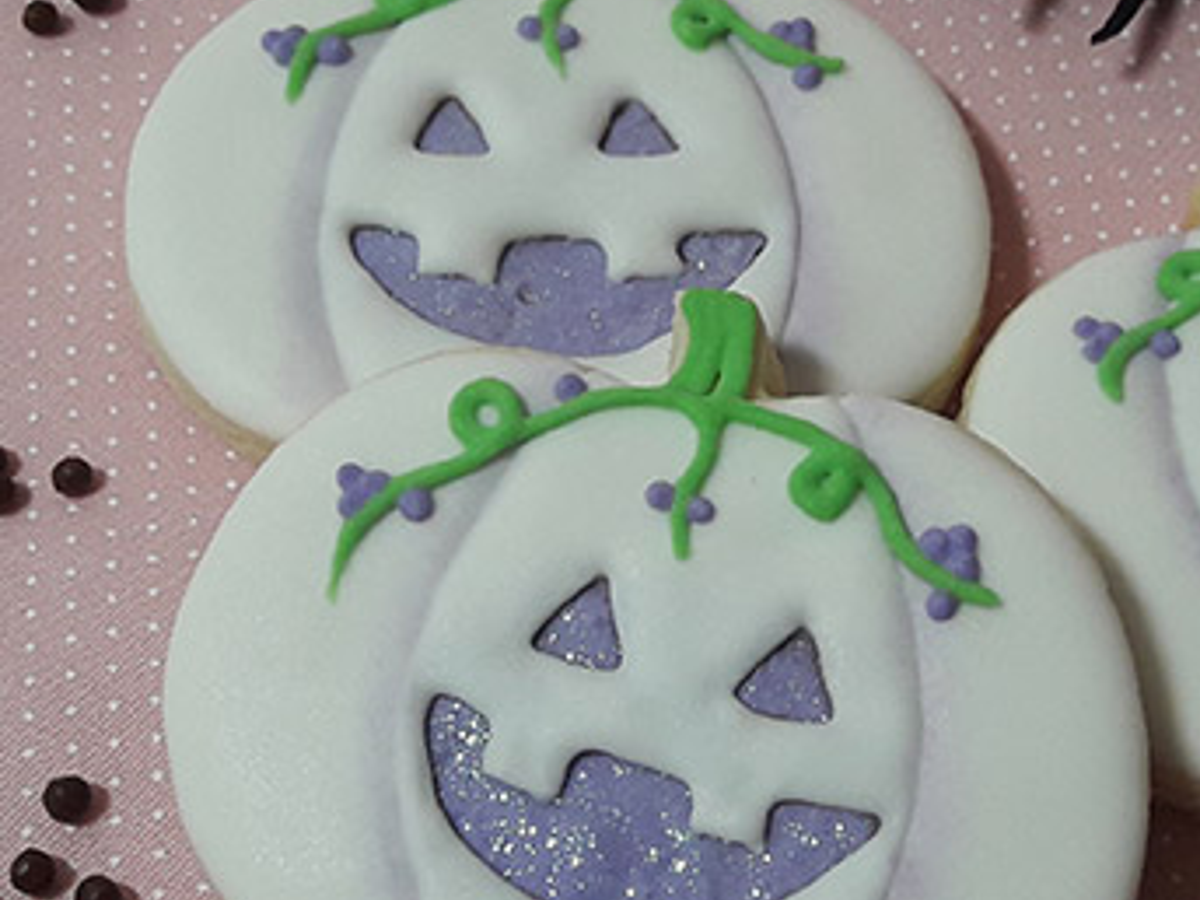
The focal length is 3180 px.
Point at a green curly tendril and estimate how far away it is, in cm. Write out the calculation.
Position in the image: (708, 414)
Endpoints: (393, 478), (995, 597)
Size in the image = sqrt((995 - 393)^2 + (597 - 478)^2) = 614 px
True size: about 5.1 cm
Depth = focal length * true size / size in the image = 3180 * 5.1 / 614 = 26.4 cm
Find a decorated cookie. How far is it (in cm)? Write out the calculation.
Position in the image: (669, 737)
Endpoints: (187, 604), (1138, 863)
Size in the image = sqrt((1138 - 187)^2 + (863 - 604)^2) = 986 px
True size: about 8.0 cm
Depth = focal length * true size / size in the image = 3180 * 8.0 / 986 = 25.8 cm
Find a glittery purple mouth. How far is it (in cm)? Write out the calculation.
Position in the image: (624, 835)
Endpoints: (439, 793), (816, 880)
Size in the image = sqrt((816 - 439)^2 + (880 - 793)^2) = 387 px
True size: about 3.1 cm
Depth = focal length * true size / size in the image = 3180 * 3.1 / 387 = 25.5 cm
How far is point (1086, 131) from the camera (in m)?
0.318
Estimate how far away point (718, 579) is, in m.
0.260
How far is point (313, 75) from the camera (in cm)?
29.2
